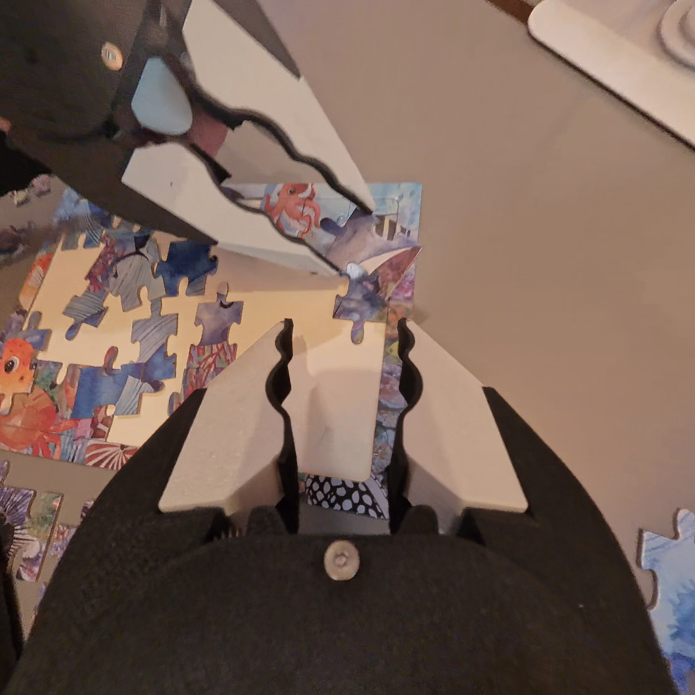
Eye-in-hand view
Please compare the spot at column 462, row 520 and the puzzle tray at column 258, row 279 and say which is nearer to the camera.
Should be the spot at column 462, row 520.
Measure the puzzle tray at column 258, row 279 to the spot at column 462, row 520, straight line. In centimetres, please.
19.2 cm
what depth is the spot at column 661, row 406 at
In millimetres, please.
Close to 156 mm.
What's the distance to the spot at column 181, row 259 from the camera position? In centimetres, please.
The spot at column 181, row 259 sits about 22.8 cm away.
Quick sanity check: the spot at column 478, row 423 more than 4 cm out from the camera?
Yes.
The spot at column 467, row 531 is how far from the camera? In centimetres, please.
6.2 cm or so.
